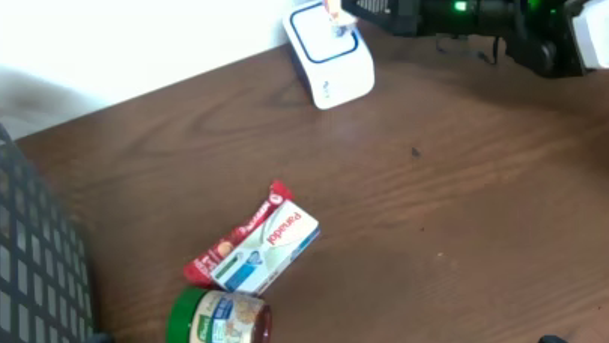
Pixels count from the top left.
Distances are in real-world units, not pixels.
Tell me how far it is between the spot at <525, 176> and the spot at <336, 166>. about 9.0 inches
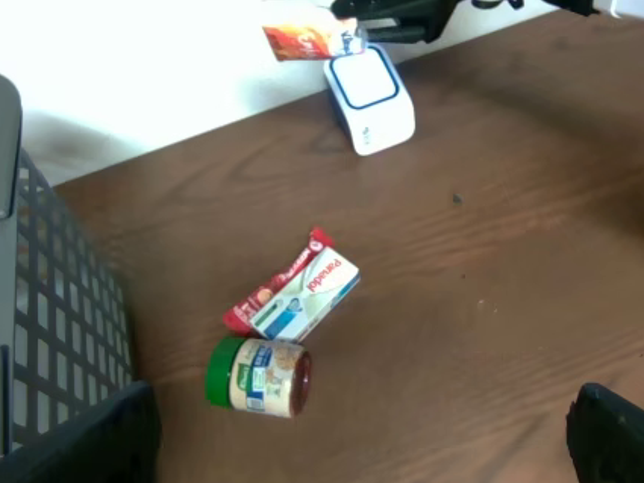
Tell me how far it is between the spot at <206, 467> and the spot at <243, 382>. about 4.0 inches
